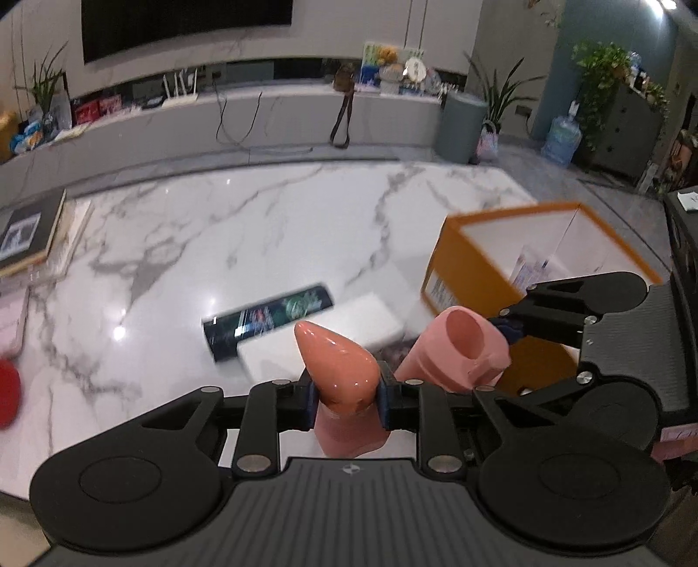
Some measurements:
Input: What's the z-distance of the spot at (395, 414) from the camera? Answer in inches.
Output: Looks like 3.8 in.
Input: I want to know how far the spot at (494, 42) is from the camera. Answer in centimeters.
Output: I'd estimate 147.9 cm.
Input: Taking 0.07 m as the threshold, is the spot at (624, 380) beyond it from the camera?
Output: yes
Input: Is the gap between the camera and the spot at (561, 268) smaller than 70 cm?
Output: yes
